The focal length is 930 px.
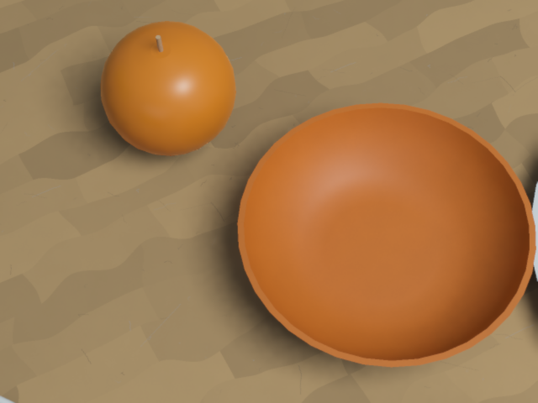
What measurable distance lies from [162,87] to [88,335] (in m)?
0.13

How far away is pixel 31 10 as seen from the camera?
1.849 ft

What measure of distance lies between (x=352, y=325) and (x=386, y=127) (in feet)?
0.35

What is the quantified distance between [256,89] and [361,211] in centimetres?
9.9

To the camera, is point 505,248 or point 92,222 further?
point 92,222

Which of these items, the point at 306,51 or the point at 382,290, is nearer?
the point at 382,290

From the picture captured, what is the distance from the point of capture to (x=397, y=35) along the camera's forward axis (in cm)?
54.7

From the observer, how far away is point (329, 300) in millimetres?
462

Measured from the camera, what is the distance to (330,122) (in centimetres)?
48.3

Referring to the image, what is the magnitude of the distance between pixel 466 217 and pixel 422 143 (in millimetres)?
45

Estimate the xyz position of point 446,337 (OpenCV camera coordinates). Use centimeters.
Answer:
(8.3, 6.4, 43.7)

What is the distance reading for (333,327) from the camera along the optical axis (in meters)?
0.45

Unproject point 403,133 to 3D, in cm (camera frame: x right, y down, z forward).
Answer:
(7.1, -3.6, 48.8)

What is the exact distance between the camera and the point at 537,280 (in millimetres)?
453

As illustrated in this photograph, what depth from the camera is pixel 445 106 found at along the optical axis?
522 millimetres

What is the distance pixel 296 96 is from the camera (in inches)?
20.77

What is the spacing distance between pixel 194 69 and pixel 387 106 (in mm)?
102

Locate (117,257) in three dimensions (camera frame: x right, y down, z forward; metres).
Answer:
(-0.078, 0.029, 0.481)

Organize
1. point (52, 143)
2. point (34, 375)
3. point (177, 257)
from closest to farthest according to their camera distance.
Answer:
point (34, 375), point (177, 257), point (52, 143)

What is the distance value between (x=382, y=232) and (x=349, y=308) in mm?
46

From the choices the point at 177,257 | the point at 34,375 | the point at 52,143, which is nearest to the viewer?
the point at 34,375

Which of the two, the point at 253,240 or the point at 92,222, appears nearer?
the point at 253,240

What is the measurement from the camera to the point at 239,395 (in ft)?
1.46
